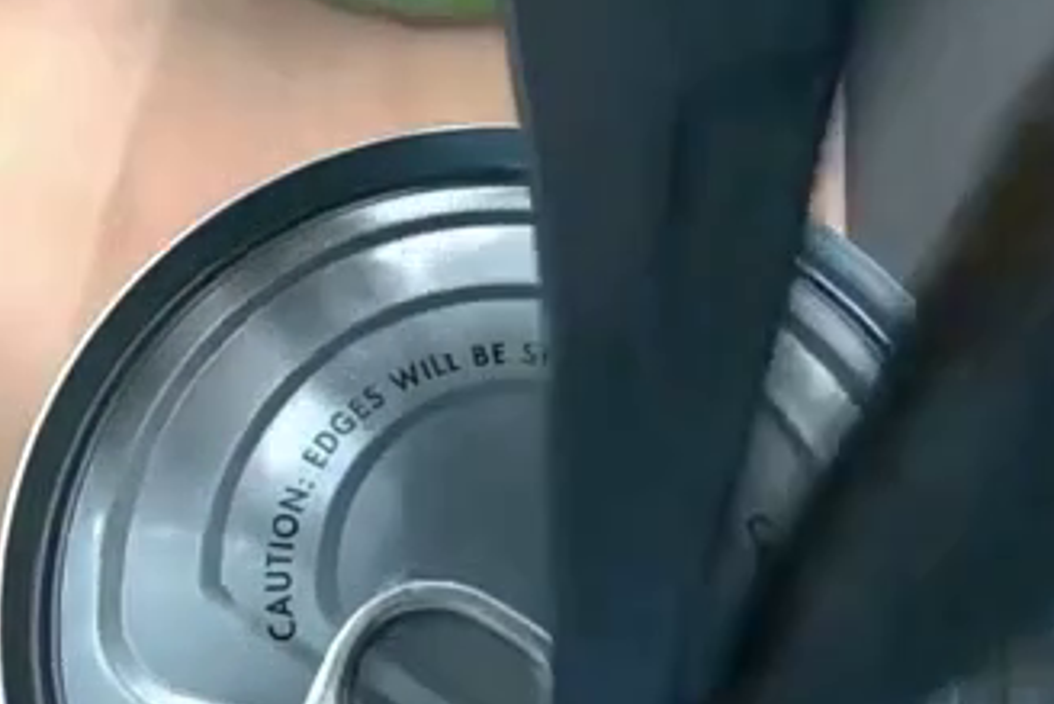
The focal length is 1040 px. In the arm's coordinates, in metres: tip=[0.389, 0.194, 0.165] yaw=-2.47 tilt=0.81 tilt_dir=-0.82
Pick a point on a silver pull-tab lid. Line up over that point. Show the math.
Silver pull-tab lid: pixel (306, 509)
Where the gripper would land: (507, 635)
Gap right in the picture ≈ -0.016 m
Gap up in the picture ≈ 0.002 m
Picture right, in the arm's axes = (cos(yaw), sin(yaw)) = (cos(-2.47), sin(-2.47)) = (-0.783, -0.622)
Picture up, in the arm's axes = (-sin(yaw), cos(yaw)) = (0.622, -0.783)
Move = gap right · picture right + gap up · picture up = -0.016 · (-0.783, -0.622) + 0.002 · (0.622, -0.783) = (0.014, 0.008) m
Goal = tip + move = (0.389, 0.194) + (0.014, 0.008) = (0.403, 0.202) m
Distance to move = √(0.014² + 0.008²) = 0.016 m
Lined up before the move (within 0.02 m)? 0.016 < 0.02, so yes
